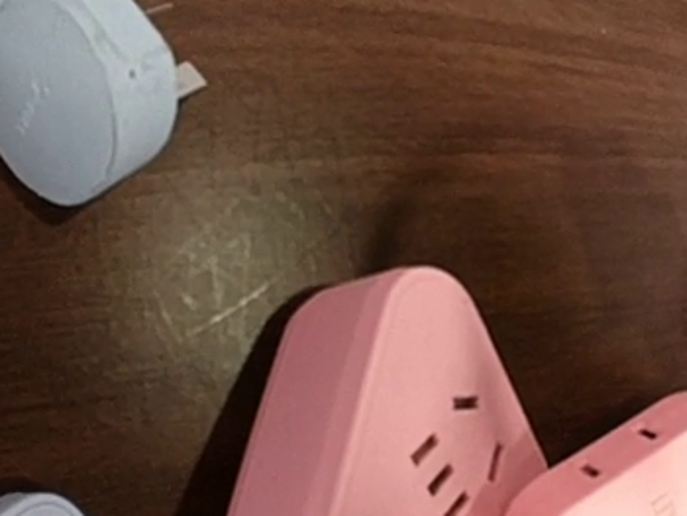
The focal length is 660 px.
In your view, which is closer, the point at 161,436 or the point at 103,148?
the point at 103,148

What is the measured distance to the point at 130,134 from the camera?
98 mm

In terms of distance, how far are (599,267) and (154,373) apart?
0.123 meters

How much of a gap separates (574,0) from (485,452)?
0.141m

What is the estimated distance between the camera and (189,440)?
5.04 inches

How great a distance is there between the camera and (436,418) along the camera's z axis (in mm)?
110

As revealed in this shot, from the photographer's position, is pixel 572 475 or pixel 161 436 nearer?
pixel 572 475

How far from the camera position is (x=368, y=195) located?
0.491 feet

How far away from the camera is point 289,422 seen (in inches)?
4.05

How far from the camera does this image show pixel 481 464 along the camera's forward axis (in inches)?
4.53

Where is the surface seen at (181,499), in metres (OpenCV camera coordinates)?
(-0.034, 0.048, 0.126)

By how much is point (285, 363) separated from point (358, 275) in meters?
0.039

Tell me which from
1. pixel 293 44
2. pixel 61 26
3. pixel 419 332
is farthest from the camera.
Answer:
pixel 293 44

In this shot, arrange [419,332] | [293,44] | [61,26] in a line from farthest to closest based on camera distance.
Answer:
[293,44]
[419,332]
[61,26]

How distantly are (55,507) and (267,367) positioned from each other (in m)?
0.054

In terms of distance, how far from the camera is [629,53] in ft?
0.631

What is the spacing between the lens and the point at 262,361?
0.136 meters

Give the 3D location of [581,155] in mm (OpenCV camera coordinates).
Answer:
(67, -30, 178)

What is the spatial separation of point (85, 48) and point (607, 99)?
15.3cm

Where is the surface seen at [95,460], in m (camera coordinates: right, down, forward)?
(-0.050, 0.038, 0.120)

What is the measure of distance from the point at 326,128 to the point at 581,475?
0.299 ft

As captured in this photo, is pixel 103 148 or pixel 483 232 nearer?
pixel 103 148

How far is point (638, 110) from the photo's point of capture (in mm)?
192
